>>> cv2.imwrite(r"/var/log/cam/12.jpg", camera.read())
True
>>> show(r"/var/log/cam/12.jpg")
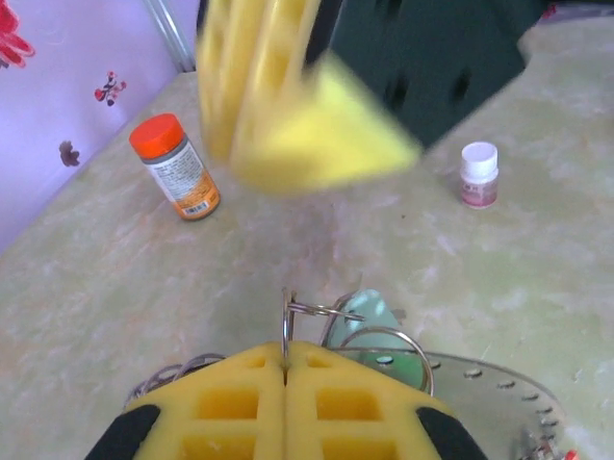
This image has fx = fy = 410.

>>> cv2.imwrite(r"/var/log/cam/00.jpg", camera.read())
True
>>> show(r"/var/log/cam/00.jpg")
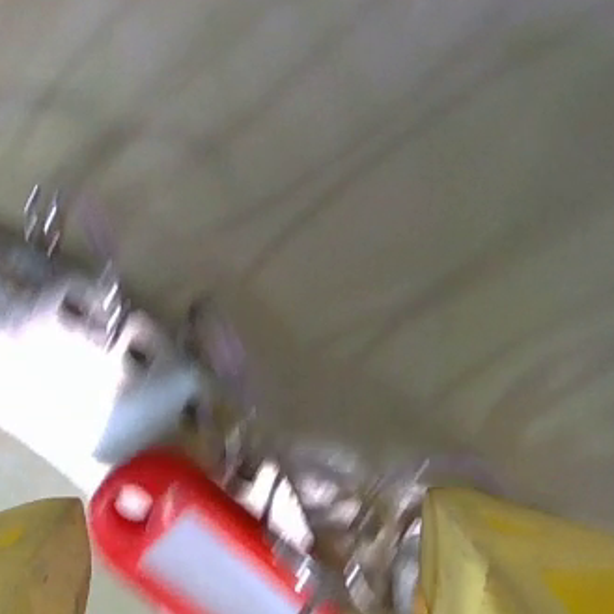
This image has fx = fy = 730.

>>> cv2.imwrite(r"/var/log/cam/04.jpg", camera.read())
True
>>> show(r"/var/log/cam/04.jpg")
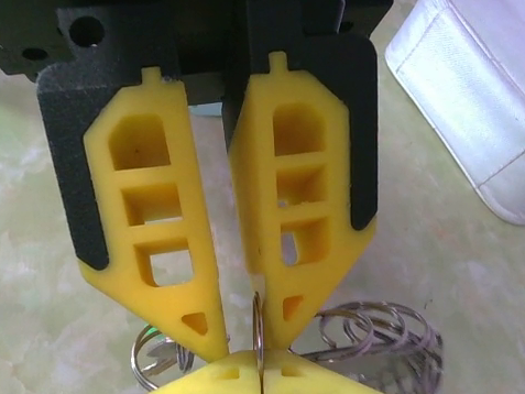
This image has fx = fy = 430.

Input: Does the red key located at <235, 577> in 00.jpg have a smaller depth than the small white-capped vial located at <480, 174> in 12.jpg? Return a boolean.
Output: true
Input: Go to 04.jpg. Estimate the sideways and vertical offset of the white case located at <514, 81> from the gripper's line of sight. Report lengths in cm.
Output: right: 22.7 centimetres, up: 1.3 centimetres
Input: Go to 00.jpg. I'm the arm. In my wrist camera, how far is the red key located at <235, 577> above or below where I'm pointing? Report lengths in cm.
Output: down: 1.8 centimetres
